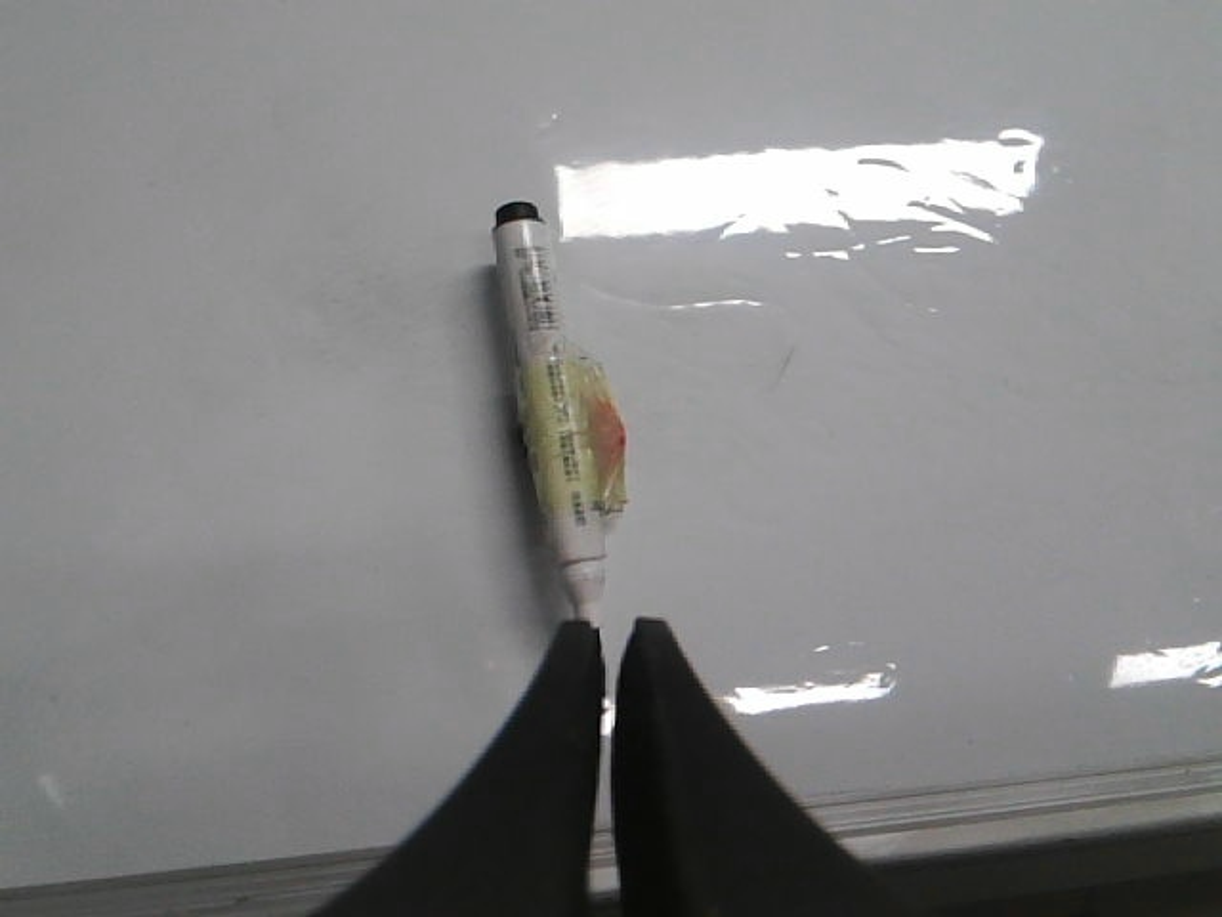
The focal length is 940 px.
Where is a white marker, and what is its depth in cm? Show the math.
Pixel: (566, 405)
Edges: (519, 203), (604, 567)
Size in the image = sqrt((604 - 519)^2 + (567 - 203)^2) = 374 px
Real size ≈ 10.6 cm
Depth = focal length * real size / size in the image = 940 * 10.6 / 374 = 26.6 cm
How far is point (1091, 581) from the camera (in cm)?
28.9
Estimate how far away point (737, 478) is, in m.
0.284
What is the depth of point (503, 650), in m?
0.265
